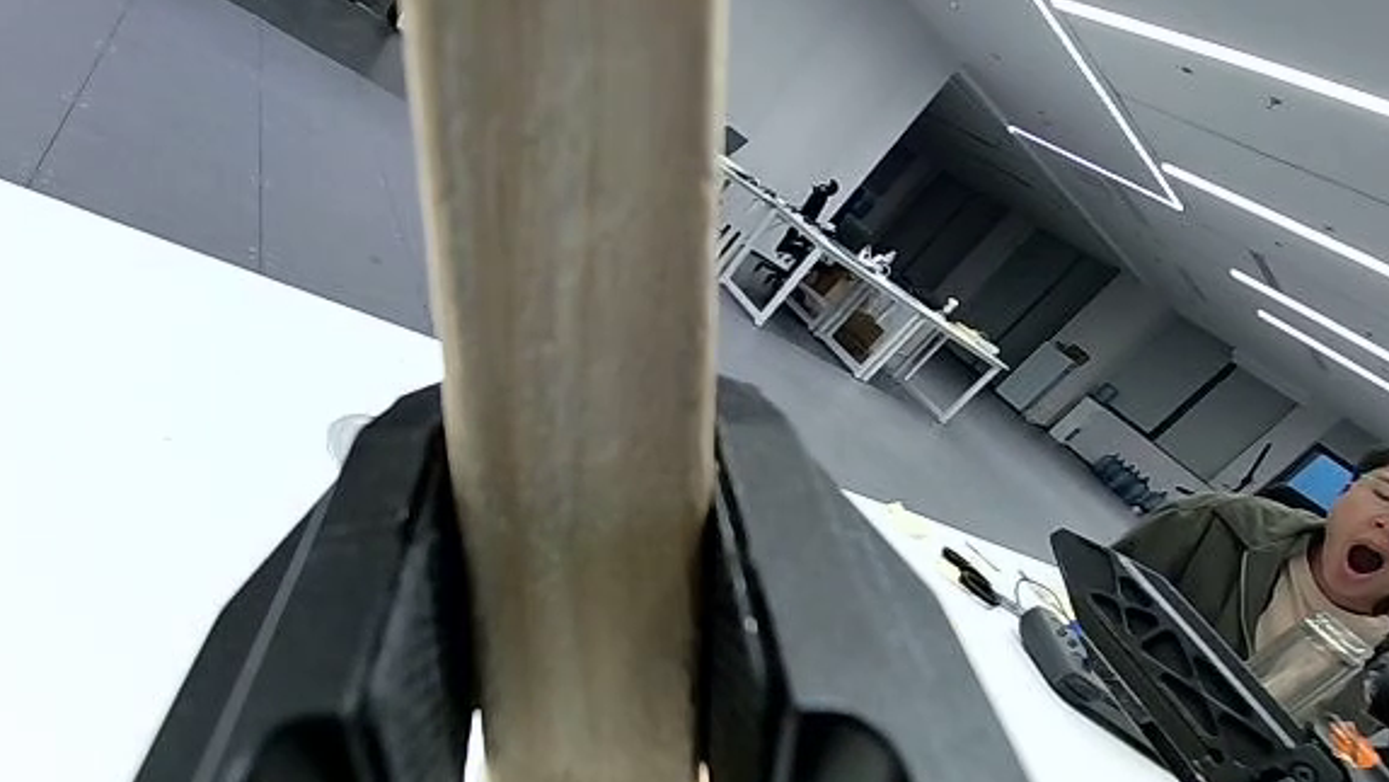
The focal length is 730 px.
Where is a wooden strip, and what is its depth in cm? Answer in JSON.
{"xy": [565, 47], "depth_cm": 5.7}
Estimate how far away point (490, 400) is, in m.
0.062
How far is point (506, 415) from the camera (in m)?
0.062
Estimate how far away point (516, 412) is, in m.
0.062
